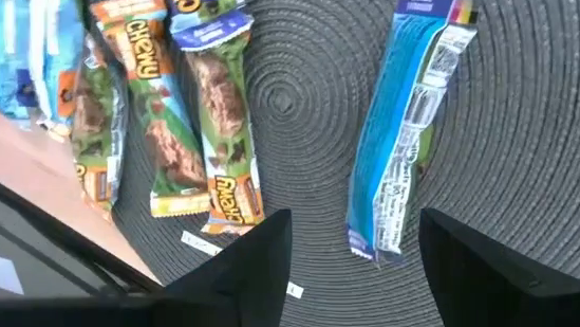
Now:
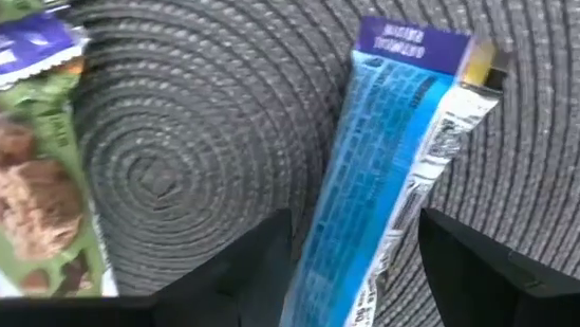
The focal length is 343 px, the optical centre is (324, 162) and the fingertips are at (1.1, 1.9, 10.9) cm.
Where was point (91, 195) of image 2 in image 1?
[249, 109]
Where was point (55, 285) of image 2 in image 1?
[229, 154]
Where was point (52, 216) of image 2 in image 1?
[231, 115]
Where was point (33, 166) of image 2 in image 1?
[226, 85]
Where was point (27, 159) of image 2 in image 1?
[224, 81]
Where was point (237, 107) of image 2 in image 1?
[327, 56]
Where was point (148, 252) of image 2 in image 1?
[275, 150]
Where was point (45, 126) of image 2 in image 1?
[232, 66]
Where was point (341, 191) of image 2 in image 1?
[380, 97]
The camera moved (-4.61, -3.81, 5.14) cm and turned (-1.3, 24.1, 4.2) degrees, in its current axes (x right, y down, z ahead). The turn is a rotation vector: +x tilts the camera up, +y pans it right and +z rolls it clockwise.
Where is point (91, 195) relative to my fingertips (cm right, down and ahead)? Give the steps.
Same point in image 1: (249, 109)
Lens distortion: small
Corrected for the turn = (249, 109) rotated by (1.3, -24.1, -4.2) degrees = (65, 101)
Disparity in y = 101 - 195 = -94 px
Pixels from centre = 101 - 162 = -61 px
Depth = (focal length * move down - pixels from centre * move ahead) / disparity = (343 * (-3.81) - (-61) * 5.14) / (-94) = (-1306.83 - (-313.54)) / (-94) = -993.29 / (-94) = 10.6 cm
Right of the camera = (x - centre x) * depth / focal length = (91 - 324) * 10.6 / 343 = -7.2 cm
Down from the camera = (y - centre y) * depth / focal length = (195 - 162) * 10.6 / 343 = 1.0 cm
From the fingertips = (right, down, depth) - fingertips = (-7.2, 1.0, 10.6) - (1.1, 1.9, 10.9) = (-8.3, -0.9, -0.3) cm
Is that point where the fingertips would close? no
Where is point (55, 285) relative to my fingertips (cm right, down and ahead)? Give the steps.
Same point in image 1: (229, 154)
Lens distortion: small
Corrected for the turn = (229, 154) rotated by (1.3, -24.1, -4.2) degrees = (40, 158)
Disparity in y = 158 - 285 = -127 px
Pixels from centre = 158 - 162 = -4 px
Depth = (focal length * move down - pixels from centre * move ahead) / disparity = (343 * (-3.81) - (-4) * 5.14) / (-127) = (-1306.83 - (-20.56)) / (-127) = -1286.27 / (-127) = 10.1 cm
Right of the camera = (x - centre x) * depth / focal length = (55 - 324) * 10.1 / 343 = -7.9 cm
Down from the camera = (y - centre y) * depth / focal length = (285 - 162) * 10.1 / 343 = 3.6 cm
From the fingertips = (right, down, depth) - fingertips = (-7.9, 3.6, 10.1) - (1.1, 1.9, 10.9) = (-9.0, 1.7, -0.8) cm
Is that point where the fingertips would close? no
